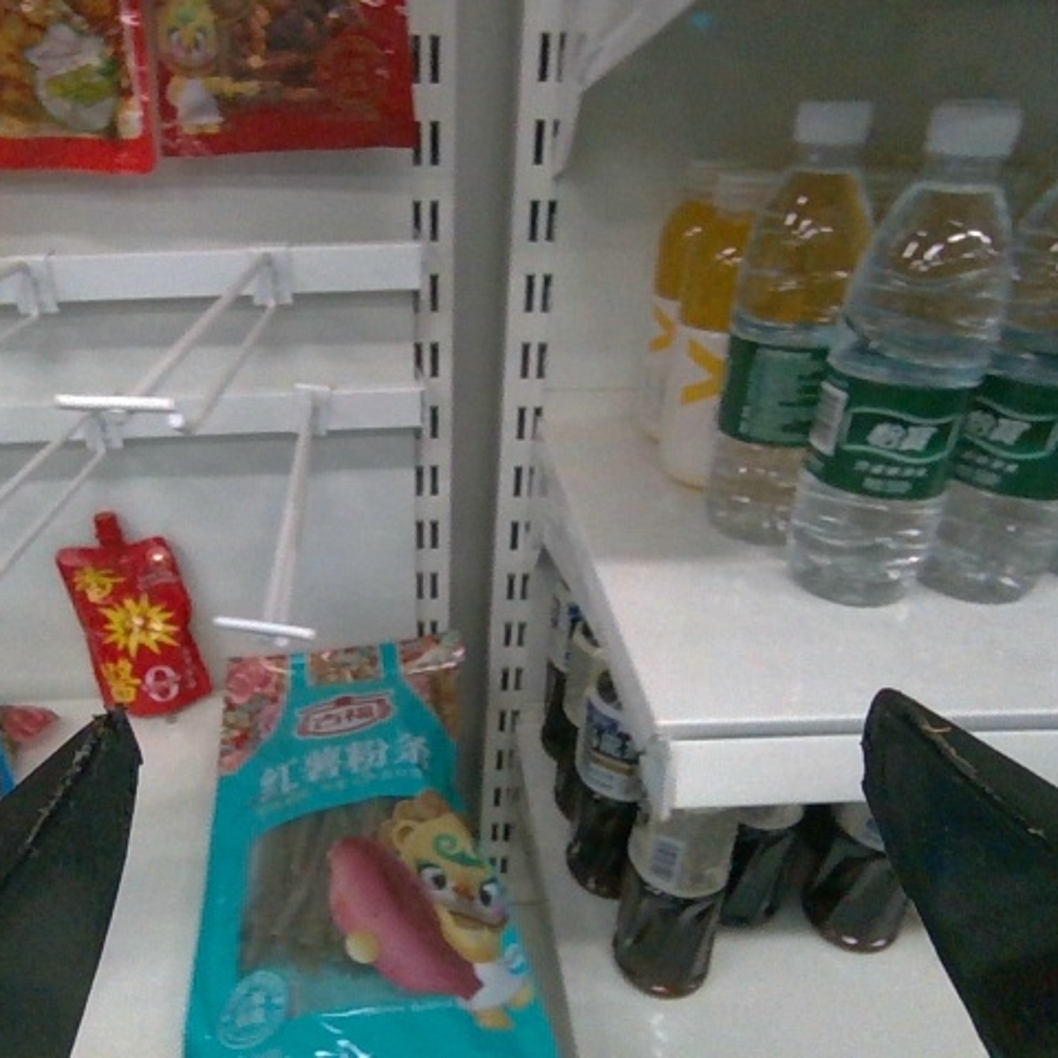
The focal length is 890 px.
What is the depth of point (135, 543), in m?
0.685
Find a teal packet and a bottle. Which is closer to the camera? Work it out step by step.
Teal packet: at (358, 931), depth ≈ 49.6 cm
Bottle: at (807, 241), depth ≈ 41.3 cm
Comparison: 41.3 < 49.6
Answer: bottle
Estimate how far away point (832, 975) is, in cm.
57.3
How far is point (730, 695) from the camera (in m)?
0.377
